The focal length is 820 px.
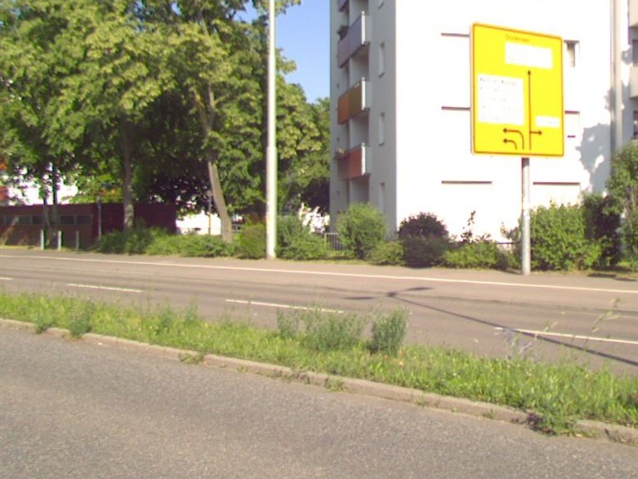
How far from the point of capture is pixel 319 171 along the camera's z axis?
6196cm

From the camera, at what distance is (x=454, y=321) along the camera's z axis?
41.0 ft

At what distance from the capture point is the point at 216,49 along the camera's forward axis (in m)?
27.4

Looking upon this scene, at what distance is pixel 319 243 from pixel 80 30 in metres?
13.5

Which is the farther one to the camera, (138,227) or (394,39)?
(138,227)

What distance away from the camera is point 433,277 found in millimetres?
20978

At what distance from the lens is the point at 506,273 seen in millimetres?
20671

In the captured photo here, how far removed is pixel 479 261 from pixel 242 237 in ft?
31.6

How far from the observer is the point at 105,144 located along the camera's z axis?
35044 mm

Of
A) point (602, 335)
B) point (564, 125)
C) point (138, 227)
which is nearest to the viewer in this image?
point (602, 335)

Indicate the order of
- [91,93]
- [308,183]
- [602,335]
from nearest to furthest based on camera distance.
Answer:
[602,335], [91,93], [308,183]

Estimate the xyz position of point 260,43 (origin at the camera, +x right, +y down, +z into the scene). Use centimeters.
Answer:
(-212, -704, 3027)

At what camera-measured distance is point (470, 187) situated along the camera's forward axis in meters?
29.6

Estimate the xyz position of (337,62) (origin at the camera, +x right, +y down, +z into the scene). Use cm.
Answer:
(93, -823, 3872)

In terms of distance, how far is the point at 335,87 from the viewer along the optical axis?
41789 mm

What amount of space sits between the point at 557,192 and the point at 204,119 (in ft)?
43.7

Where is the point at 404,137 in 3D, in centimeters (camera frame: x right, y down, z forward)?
(313, -354, 2900)

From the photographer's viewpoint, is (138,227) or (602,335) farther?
(138,227)

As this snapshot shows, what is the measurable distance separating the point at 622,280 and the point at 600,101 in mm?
13928

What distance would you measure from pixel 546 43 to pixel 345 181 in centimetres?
1857

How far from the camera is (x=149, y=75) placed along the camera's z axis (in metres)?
27.0

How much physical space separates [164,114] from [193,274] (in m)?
12.0

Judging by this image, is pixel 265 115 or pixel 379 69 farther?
pixel 379 69
